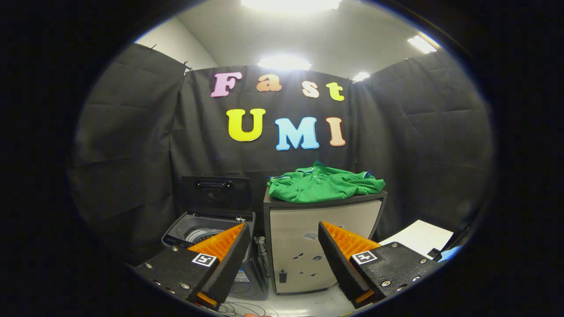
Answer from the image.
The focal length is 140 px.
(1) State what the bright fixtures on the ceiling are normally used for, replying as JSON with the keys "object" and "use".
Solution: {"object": "ceiling lights", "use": "lighting up the room"}
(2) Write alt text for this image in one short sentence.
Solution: Gripper facing a cabinet topped with green fabric, below colourful letters on a black curtain.
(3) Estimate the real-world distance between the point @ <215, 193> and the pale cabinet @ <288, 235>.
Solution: Roughly 430 mm.
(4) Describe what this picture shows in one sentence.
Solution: A fisheye view shows a two-fingered gripper with orange pads facing a pale-fronted cabinet with a crumpled green cloth on top, in front of black curtains decorated with colourful letters.
